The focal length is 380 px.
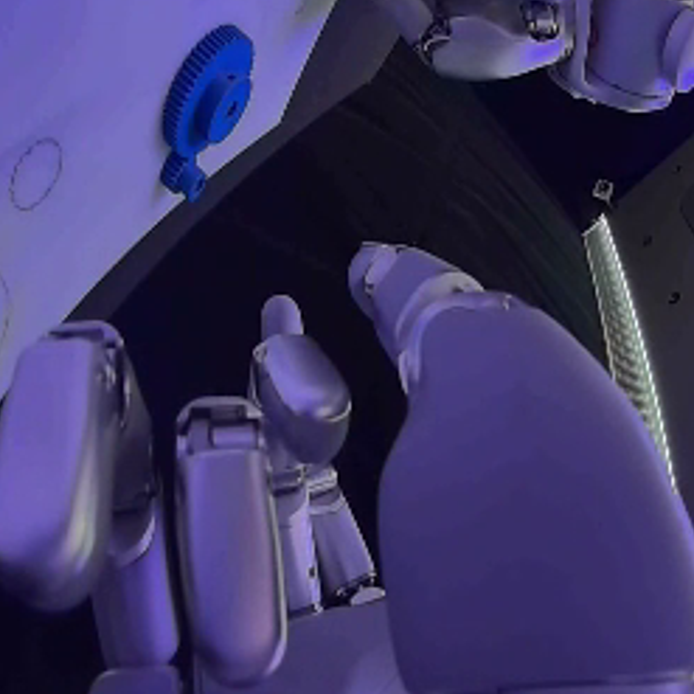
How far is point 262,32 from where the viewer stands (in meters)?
0.20

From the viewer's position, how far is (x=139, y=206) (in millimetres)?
192

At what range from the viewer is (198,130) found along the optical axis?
18.0 centimetres

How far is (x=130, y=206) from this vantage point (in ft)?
0.60

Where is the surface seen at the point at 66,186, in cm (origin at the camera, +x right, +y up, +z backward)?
(-11.4, 5.3, -12.7)

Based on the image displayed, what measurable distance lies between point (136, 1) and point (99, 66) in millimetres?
21

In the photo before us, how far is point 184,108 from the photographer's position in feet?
0.52

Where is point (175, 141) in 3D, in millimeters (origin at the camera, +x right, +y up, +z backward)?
(-86, 82, -172)

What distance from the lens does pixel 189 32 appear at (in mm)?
141

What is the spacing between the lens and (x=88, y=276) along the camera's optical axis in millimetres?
179

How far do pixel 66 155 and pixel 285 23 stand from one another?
0.537 ft

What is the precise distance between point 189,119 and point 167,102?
1.4 cm

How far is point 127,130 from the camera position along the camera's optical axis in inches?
5.72

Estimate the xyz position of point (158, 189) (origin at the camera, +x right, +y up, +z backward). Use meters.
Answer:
(-0.111, 0.074, -0.204)

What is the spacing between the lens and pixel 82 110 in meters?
0.11
